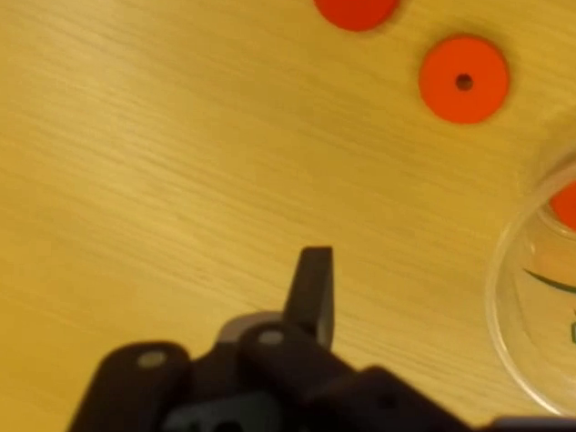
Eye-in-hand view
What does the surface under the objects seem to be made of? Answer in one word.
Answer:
Wood
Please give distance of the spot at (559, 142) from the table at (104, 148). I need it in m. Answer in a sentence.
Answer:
The distance is about 0.211 meters.
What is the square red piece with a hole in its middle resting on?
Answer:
It's round, not square, and rests on a wooden surface.
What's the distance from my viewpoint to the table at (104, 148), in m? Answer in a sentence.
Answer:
It's 0.333 meters away.
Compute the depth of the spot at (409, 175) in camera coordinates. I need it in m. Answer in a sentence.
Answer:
It's roughly 0.297 meters from the lens.
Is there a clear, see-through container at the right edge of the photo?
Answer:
Yes, there is.
